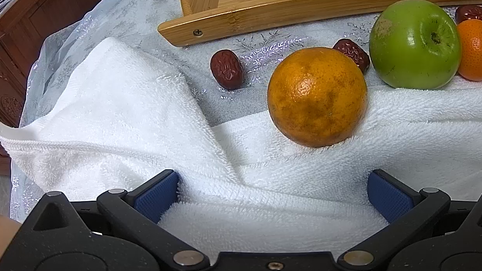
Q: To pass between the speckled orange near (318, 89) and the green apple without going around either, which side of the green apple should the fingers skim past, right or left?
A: left
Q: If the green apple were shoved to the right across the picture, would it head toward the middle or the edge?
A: the edge
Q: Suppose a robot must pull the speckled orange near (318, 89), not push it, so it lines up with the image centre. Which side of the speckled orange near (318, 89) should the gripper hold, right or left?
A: left
